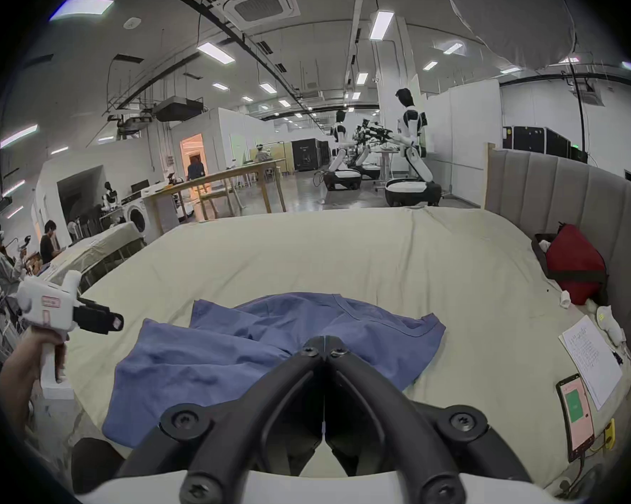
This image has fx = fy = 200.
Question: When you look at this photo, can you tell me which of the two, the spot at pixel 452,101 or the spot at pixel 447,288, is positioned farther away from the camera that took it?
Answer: The spot at pixel 452,101

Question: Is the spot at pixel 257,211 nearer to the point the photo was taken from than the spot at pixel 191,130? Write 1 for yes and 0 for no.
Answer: 1

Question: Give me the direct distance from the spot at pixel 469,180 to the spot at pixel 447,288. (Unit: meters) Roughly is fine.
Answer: 2.8 metres

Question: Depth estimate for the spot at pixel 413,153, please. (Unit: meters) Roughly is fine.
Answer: 2.0 metres

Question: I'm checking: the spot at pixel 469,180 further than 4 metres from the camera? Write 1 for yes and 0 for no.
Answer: 0

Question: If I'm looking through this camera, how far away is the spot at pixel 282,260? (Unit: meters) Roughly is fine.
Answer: 0.6 metres

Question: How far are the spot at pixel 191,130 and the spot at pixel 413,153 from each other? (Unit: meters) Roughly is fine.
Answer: 7.5 metres

